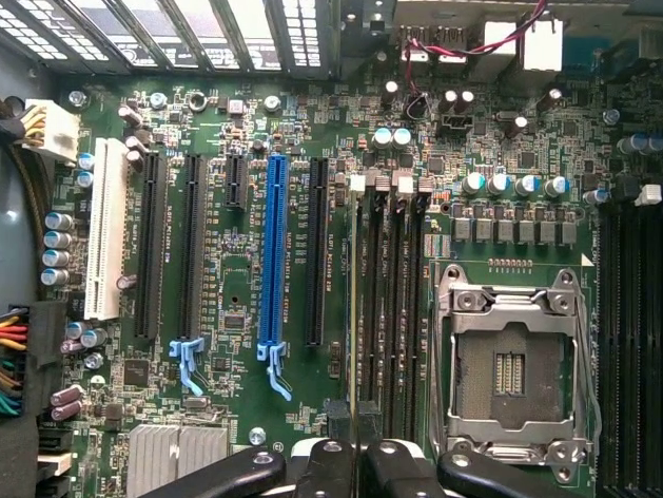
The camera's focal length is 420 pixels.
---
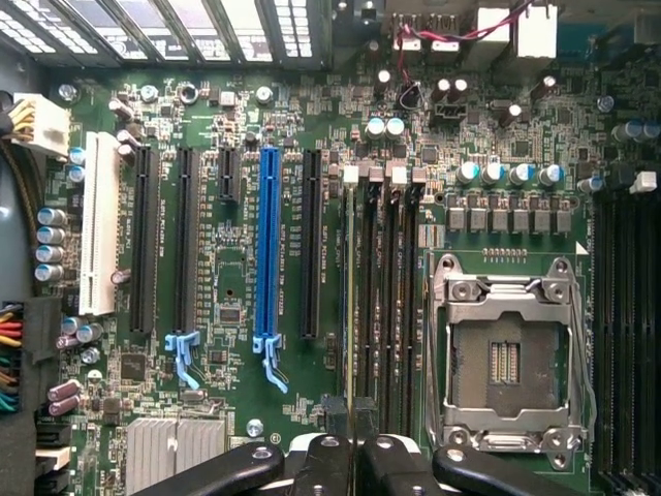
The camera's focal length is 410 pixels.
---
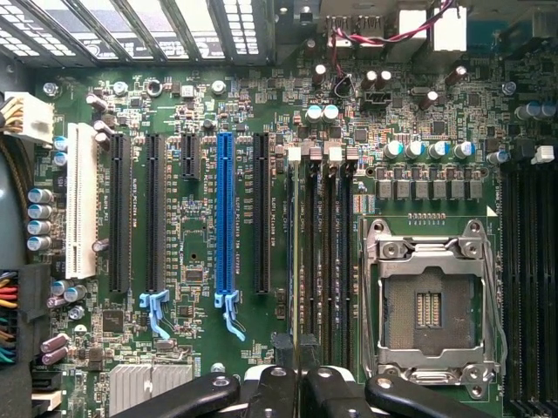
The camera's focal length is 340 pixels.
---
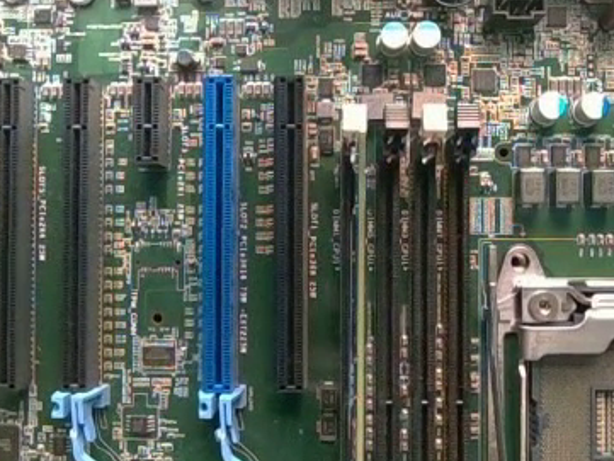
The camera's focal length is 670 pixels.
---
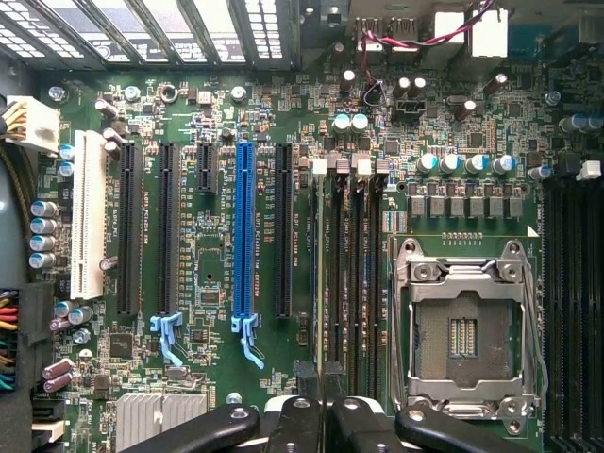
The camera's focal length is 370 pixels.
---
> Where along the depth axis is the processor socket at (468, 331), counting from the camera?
19.5 cm.
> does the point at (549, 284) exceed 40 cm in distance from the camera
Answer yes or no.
No.
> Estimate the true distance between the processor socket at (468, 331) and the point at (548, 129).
11.8 cm.
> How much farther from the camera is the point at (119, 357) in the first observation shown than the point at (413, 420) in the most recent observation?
11.6 cm.
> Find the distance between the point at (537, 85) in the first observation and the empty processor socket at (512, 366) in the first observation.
13.5 cm.
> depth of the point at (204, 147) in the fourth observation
19.3 cm.
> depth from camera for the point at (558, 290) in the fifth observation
19.6 cm.
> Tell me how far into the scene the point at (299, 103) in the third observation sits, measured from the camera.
20.2 cm.
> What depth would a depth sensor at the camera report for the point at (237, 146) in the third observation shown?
20.2 cm.
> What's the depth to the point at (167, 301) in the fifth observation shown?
19.2 cm.
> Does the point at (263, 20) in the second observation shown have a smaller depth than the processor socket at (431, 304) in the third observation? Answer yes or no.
Yes.
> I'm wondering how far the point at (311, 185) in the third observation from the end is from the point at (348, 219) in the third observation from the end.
2.9 cm.
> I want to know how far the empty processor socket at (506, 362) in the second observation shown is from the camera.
19.7 cm.
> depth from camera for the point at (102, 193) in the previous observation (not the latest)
20.2 cm.
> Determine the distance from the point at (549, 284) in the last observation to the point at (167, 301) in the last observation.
20.2 cm.
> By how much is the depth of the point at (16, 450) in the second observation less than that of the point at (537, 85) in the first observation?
3.1 cm.
